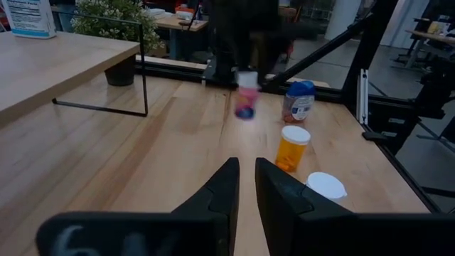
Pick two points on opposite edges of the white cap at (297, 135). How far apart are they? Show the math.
Real span ~ 4.6 cm
Edges: (282, 128), (308, 141)
Apparent span = sqrt((308 - 282)**2 + (141 - 128)**2) = 29 px
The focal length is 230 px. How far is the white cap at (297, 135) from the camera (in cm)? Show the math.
Depth = focal length * real span / apparent span = 230 * 4.6 / 29 = 36.5 cm
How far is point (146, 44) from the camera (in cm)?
53.4
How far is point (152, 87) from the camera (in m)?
0.609
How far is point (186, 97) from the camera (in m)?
0.579
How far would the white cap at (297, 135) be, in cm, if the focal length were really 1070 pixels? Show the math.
Depth = focal length * real span / apparent span = 1070 * 4.6 / 29 = 169.7 cm
